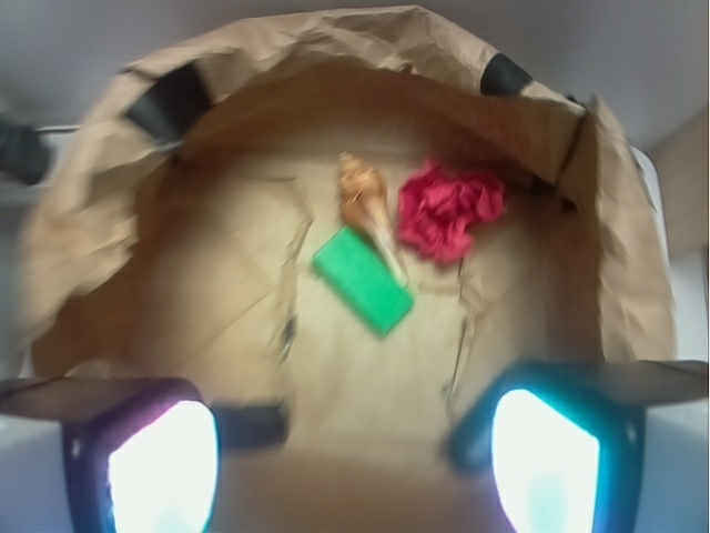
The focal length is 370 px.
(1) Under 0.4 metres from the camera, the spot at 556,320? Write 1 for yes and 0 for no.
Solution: 1
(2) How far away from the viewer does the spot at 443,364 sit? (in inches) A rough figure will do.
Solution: about 9 inches
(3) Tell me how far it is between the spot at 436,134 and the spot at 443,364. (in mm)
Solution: about 144 millimetres
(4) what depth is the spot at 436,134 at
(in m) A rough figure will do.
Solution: about 0.23 metres
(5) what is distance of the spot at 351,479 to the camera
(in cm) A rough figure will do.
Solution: about 20 centimetres
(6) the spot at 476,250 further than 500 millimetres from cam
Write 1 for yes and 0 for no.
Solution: 0
